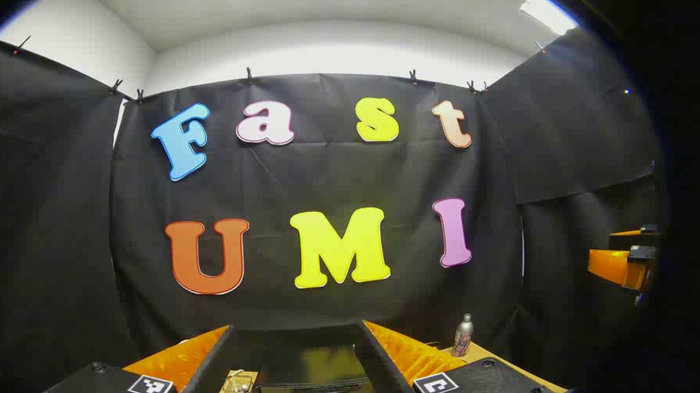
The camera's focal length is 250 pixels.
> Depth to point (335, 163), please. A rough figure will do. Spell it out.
nine hundred millimetres
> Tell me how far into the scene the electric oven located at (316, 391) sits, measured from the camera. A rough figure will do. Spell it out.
three hundred twenty millimetres
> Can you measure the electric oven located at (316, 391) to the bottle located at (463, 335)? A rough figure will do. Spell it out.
five hundred seventeen millimetres
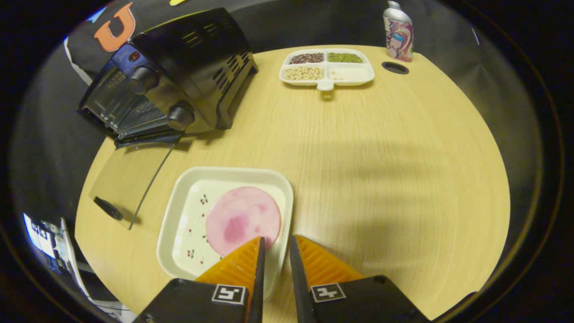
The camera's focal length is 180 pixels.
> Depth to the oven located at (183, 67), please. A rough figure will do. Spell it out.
one hundred forty-nine millimetres
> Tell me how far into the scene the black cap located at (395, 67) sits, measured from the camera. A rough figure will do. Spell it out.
two hundred fifty-six millimetres
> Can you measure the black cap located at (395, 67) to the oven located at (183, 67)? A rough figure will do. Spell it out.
three hundred sixty millimetres
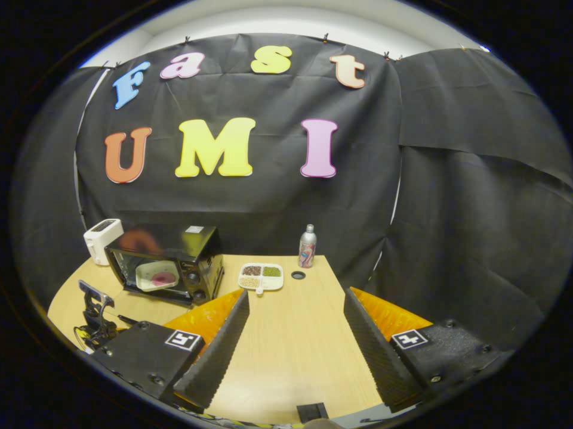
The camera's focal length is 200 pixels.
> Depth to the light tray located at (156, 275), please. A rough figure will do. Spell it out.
four hundred ninety millimetres
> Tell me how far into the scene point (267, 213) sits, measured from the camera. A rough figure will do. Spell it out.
eight hundred seventy-seven millimetres
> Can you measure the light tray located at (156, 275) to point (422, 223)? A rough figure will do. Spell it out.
one thousand one hundred thirteen millimetres
